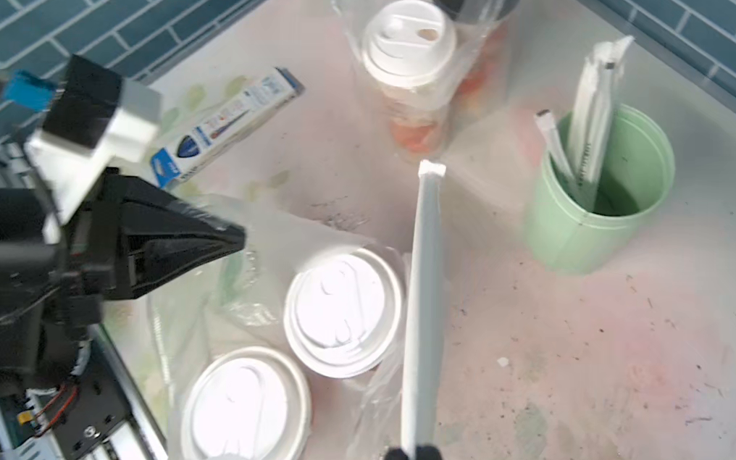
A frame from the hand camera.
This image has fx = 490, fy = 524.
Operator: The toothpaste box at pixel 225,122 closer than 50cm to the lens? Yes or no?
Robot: no
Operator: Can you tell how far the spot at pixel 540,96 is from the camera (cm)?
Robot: Maybe 60.5cm.
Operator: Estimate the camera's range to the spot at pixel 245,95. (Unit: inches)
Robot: 25.5in from the camera.
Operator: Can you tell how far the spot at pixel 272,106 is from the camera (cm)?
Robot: It's 63.9cm away.
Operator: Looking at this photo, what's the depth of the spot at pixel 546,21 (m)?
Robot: 0.643m or so.
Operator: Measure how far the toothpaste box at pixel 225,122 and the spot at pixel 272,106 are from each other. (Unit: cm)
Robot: It comes to 6.2cm.
